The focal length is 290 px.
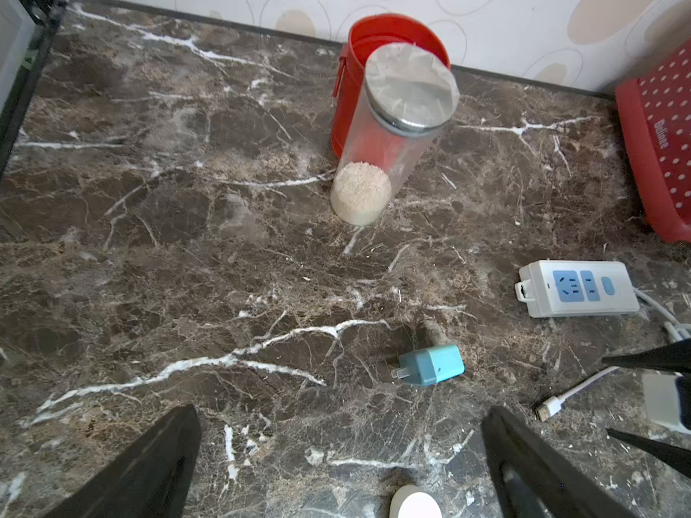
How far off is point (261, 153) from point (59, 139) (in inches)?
7.87

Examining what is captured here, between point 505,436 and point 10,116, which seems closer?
point 505,436

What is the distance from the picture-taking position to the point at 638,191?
462 millimetres

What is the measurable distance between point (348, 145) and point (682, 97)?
506mm

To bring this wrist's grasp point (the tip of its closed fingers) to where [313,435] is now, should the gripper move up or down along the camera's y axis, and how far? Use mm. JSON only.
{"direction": "down", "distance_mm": 97}

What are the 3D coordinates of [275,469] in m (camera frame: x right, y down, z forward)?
(-0.059, 0.166, 0.244)

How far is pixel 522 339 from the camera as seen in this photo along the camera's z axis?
1.104ft

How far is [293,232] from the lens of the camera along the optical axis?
313 millimetres

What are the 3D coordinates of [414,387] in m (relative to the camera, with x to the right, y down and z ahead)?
(0.068, 0.120, 0.292)

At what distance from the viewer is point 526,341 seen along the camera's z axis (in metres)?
0.337

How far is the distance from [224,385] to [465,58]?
0.566 meters

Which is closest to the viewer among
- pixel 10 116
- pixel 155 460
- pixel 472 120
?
pixel 155 460

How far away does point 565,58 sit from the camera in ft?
1.625

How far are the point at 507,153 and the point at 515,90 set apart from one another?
0.128 m

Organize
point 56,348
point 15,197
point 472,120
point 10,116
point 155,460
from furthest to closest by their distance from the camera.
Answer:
point 472,120, point 10,116, point 15,197, point 56,348, point 155,460

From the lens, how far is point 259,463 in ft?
0.797

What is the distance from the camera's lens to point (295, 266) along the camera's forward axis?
0.990 ft

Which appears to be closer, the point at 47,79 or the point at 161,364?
the point at 161,364

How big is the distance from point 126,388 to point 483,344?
1.130 ft

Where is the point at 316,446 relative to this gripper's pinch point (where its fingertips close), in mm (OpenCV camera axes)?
(-23, 105, 161)

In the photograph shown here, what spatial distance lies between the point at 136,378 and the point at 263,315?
0.371ft

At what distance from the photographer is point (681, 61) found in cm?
42.8

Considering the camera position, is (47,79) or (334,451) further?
(47,79)

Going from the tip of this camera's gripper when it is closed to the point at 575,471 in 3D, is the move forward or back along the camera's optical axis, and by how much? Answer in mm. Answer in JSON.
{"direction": "back", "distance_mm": 26}

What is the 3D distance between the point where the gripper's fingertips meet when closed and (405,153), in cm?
18.6

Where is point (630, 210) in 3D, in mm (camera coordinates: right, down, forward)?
(425, -68, 444)

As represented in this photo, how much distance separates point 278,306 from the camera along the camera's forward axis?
0.937 feet
